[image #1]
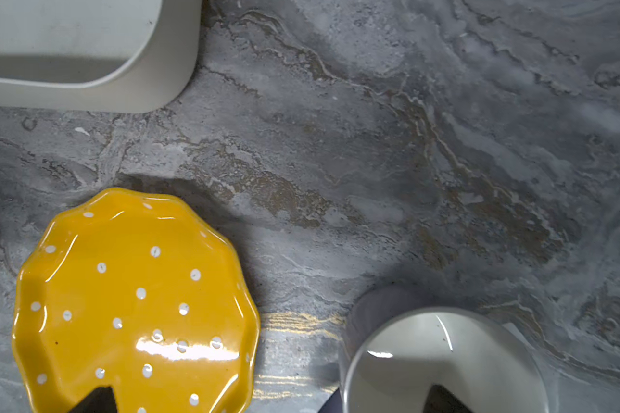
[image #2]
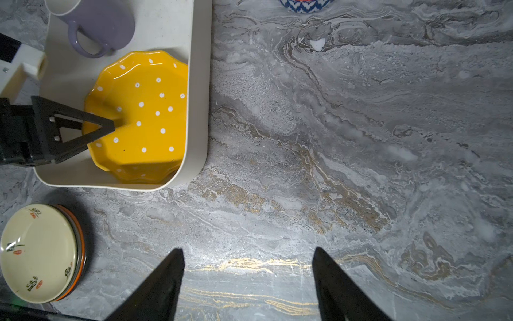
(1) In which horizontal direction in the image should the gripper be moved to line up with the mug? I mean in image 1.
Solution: Right
